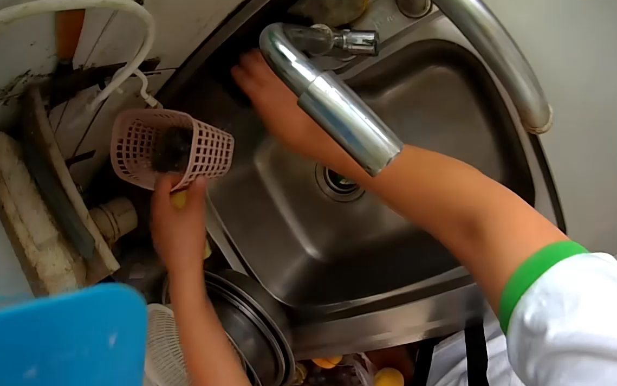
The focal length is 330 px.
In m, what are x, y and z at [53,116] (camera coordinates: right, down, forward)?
(-0.325, -0.102, 0.326)

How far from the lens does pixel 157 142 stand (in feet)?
1.561

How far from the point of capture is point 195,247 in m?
0.352

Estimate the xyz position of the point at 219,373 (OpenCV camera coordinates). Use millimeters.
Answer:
(-95, 193, 310)

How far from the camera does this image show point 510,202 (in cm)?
21.2

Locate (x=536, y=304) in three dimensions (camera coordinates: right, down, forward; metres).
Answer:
(0.129, 0.061, 0.148)

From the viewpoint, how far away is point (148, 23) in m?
0.236

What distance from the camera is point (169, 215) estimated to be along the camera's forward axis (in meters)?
0.359

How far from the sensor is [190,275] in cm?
33.7

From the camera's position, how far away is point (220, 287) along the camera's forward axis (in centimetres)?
48.4

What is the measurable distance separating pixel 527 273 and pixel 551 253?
0.020 m

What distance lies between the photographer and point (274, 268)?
2.067ft

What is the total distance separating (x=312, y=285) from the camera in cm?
59.7
